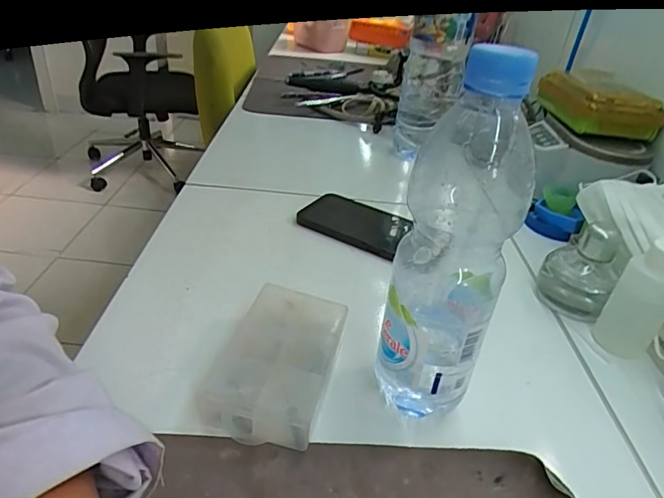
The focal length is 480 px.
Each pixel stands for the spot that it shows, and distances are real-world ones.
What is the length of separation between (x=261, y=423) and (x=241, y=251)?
252 mm

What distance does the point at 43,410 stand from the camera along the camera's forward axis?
21.1cm

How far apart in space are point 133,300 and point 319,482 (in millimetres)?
226

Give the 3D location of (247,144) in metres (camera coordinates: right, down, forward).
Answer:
(-0.149, -0.184, 0.839)

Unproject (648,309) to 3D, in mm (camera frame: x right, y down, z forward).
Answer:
(259, 49, 389)

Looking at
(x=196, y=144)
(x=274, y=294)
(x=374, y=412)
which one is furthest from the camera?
(x=196, y=144)

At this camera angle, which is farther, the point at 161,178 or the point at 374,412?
the point at 161,178

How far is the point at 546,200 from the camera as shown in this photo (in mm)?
589

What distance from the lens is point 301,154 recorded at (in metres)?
0.95

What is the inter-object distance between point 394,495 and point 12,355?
0.23 m

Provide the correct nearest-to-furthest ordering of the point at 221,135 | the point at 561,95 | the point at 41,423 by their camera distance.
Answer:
the point at 41,423 → the point at 561,95 → the point at 221,135

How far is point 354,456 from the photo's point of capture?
1.001 feet

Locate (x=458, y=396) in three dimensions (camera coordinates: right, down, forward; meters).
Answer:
(0.085, 0.100, 0.321)

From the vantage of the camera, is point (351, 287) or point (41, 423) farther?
point (351, 287)

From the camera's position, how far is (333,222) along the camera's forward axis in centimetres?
54.4

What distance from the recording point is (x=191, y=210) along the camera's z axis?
552 mm

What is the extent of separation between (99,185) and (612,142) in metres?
2.25

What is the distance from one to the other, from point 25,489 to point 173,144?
2604mm

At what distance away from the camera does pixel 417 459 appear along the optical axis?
0.31 meters

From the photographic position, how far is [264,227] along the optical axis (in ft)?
1.80

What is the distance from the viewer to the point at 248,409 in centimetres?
29.6

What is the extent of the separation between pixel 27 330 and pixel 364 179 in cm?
86.2

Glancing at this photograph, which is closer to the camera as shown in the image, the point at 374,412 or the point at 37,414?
the point at 37,414
